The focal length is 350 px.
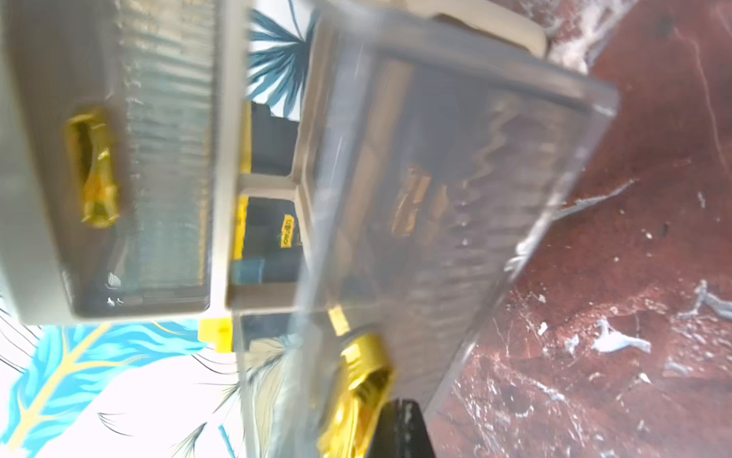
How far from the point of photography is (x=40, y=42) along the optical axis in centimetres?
13.0

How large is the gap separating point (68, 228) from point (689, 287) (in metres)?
0.27

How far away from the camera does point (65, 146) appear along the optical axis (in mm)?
151

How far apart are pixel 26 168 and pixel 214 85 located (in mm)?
80

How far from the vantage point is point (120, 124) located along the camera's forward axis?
0.497 ft

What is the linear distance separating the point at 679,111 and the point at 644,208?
0.04m

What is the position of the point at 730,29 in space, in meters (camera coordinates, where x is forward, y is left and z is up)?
(0.113, -0.133, 0.068)

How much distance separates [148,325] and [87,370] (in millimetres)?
106

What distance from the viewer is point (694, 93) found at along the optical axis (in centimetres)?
12.3

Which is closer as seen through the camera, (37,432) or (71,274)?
(71,274)

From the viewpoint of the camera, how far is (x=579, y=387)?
0.542 ft

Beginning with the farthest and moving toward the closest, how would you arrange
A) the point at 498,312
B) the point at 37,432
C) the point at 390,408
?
1. the point at 37,432
2. the point at 498,312
3. the point at 390,408

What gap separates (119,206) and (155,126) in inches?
1.69

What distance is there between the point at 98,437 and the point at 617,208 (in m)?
0.84

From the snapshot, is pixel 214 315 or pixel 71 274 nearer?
pixel 71 274

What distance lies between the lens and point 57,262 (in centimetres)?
18.2

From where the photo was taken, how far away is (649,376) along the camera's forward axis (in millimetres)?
136

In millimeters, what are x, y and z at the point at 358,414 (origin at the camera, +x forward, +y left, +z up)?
(92, 1, -45)

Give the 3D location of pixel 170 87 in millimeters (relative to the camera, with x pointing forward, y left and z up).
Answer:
(148, 79, 54)

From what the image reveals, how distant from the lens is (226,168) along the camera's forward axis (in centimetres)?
17.3

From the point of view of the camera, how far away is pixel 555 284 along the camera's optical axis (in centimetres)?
17.9

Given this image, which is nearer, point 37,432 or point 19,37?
point 19,37

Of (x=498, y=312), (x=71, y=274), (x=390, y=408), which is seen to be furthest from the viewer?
(x=498, y=312)
